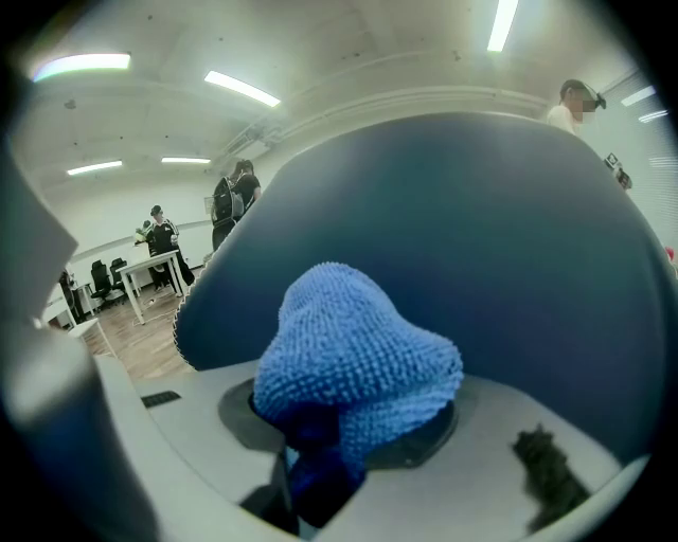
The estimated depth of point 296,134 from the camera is 303cm.
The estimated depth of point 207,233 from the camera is 426cm.
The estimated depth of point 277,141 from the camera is 287cm.
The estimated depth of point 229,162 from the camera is 381cm.
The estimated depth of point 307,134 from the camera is 293cm.
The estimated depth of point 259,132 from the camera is 268cm.
